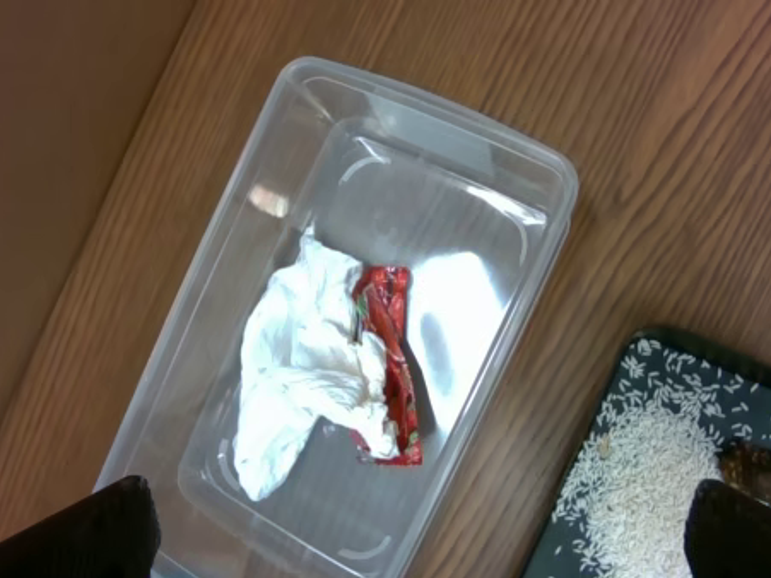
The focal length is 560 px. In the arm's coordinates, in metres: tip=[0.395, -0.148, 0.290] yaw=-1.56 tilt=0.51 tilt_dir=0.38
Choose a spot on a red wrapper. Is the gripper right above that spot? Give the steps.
Red wrapper: at (380, 293)
Where the gripper would land: (504, 375)
Offset right in the picture: about -0.084 m
Offset up in the picture: about 0.057 m
Picture right, in the arm's axes = (cos(yaw), sin(yaw)) = (cos(-1.56), sin(-1.56)) = (0.011, -1.000)
Picture up, in the arm's axes = (-sin(yaw), cos(yaw)) = (1.000, 0.011)
Move = offset right * picture right + offset up * picture up = -0.084 * (0.011, -1.000) + 0.057 * (1.000, 0.011) = (0.056, 0.085) m
Goal = tip + move = (0.395, -0.148) + (0.056, 0.085) = (0.451, -0.063) m
Distance to move = sqrt(0.056^2 + 0.085^2) = 0.102 m
Lined up (within 0.02 m)? 0.102 >= 0.02, so no
